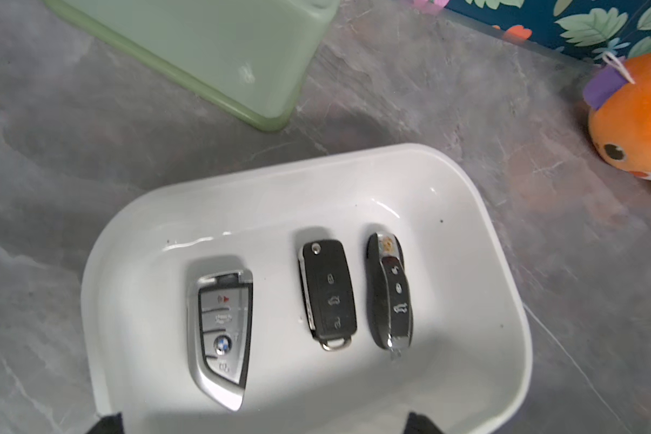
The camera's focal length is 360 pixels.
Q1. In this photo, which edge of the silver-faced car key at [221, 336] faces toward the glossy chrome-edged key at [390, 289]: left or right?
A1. right

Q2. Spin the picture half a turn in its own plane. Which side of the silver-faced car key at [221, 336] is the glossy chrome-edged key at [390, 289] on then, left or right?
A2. left

